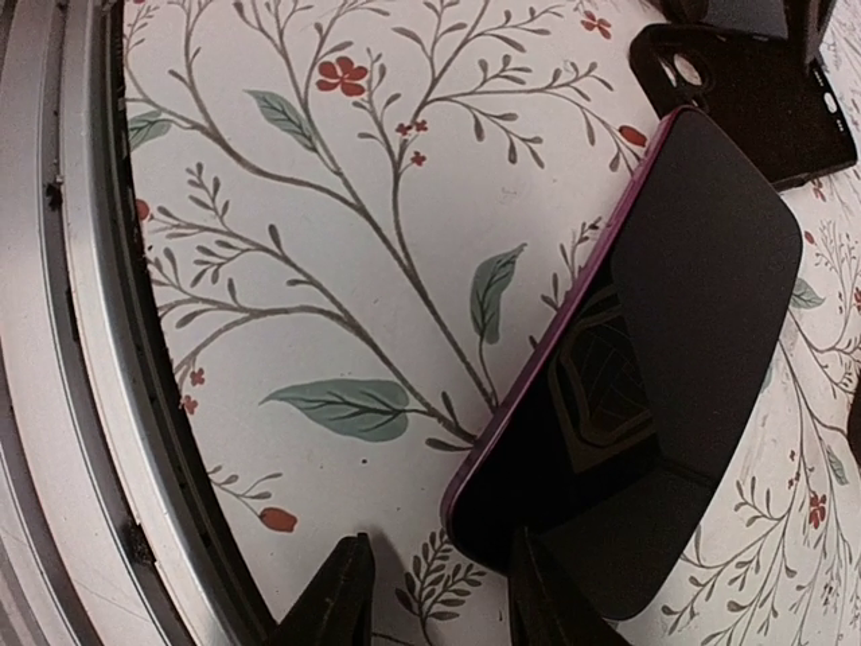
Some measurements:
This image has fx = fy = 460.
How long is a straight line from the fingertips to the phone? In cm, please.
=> I'd put it at 6.9 cm.
